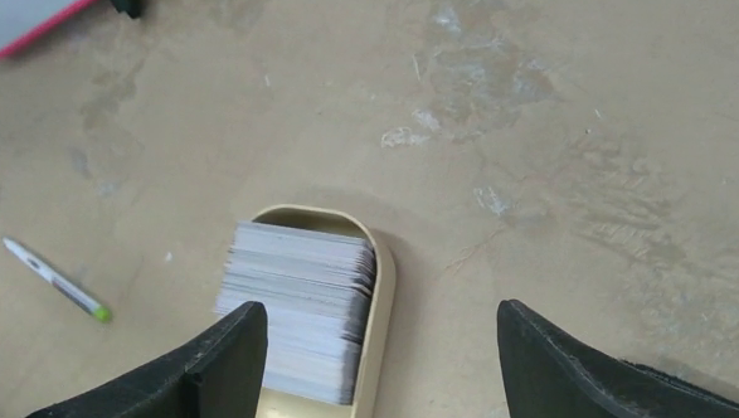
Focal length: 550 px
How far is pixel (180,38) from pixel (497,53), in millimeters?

253 mm

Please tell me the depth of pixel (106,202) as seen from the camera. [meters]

0.442 m

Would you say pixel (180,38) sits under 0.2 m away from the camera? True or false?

False

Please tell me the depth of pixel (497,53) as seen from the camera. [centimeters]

36.5 cm

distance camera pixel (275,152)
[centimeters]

40.2 cm

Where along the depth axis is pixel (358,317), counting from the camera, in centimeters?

30.3 cm

